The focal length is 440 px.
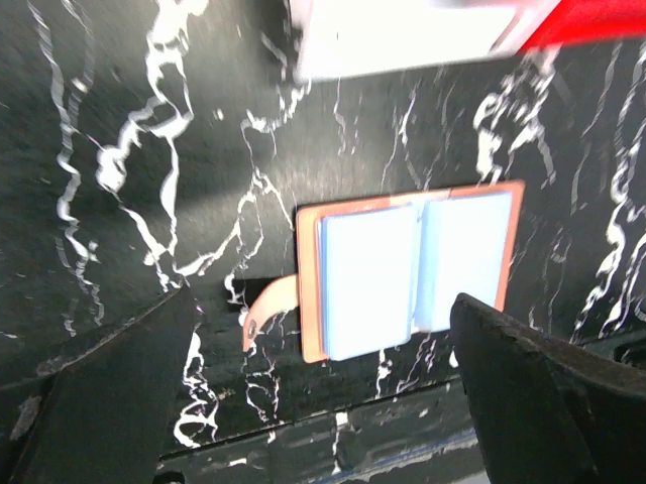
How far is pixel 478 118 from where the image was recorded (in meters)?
0.270

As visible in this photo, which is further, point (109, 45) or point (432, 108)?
point (432, 108)

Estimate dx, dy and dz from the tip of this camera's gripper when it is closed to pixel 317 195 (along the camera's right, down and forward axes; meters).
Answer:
(-0.002, -0.046, 0.101)

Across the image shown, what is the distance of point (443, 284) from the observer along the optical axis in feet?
0.966

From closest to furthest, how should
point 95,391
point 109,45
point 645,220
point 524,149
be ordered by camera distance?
point 95,391, point 109,45, point 524,149, point 645,220

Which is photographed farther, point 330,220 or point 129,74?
point 330,220

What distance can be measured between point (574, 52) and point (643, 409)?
0.948 feet

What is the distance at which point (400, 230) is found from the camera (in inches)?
10.35

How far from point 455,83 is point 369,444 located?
0.273 meters

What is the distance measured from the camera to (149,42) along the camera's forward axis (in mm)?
195

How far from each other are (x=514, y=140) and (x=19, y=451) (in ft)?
0.973

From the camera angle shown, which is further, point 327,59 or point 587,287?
point 587,287

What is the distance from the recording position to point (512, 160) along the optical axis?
29.2 cm

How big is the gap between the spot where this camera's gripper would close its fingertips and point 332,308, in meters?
0.125

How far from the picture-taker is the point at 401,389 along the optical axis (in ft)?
1.093

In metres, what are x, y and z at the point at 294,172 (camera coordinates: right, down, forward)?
(-0.016, -0.038, 0.240)

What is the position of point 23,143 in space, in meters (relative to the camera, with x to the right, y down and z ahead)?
(-0.132, -0.043, 0.191)

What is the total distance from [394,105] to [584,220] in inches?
7.81

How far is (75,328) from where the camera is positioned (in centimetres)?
22.8

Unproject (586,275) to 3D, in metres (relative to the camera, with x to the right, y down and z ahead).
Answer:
(0.223, 0.029, 0.364)

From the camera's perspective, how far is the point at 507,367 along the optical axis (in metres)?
0.102

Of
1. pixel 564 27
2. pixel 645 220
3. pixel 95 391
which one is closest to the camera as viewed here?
pixel 95 391

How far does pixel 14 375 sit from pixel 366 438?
30.9 centimetres

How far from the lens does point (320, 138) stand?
239 mm

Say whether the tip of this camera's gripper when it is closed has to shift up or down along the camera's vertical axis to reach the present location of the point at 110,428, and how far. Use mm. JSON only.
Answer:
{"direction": "down", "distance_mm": 21}

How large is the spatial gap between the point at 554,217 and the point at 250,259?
23.0 cm

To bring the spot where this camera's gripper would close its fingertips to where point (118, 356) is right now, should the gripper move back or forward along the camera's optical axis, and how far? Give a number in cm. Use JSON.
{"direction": "back", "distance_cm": 5.3}
